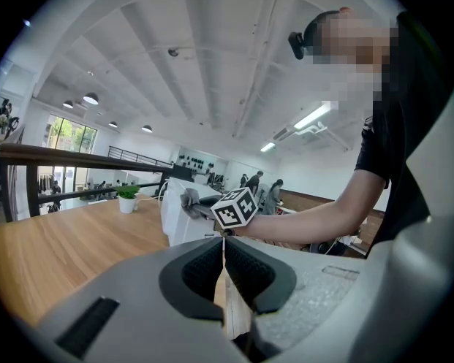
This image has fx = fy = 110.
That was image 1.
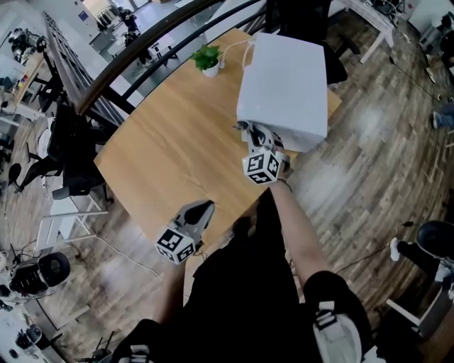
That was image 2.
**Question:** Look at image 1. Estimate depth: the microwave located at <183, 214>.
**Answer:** It's about 14.2 in away.

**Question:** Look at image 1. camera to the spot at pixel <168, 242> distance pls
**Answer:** Its depth is about 15.9 in.

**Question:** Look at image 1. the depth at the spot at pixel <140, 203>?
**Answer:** I'd estimate 27.1 in.

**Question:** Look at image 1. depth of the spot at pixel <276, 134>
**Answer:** Roughly 125.0 in from the viewpoint.

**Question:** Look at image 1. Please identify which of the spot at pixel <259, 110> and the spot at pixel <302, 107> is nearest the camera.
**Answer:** The spot at pixel <302, 107>.

